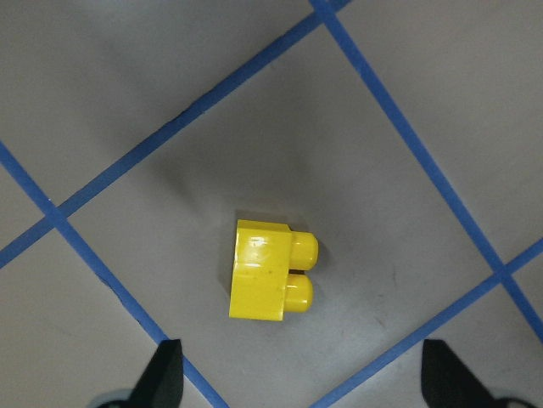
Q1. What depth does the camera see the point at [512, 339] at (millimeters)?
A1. 314mm

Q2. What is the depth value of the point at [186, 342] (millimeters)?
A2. 298mm

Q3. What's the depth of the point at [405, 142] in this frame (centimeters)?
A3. 28.5cm

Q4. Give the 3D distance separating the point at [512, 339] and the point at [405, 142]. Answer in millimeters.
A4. 183mm

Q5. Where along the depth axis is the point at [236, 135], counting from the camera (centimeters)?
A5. 27.7cm

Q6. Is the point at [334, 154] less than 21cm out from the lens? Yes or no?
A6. no

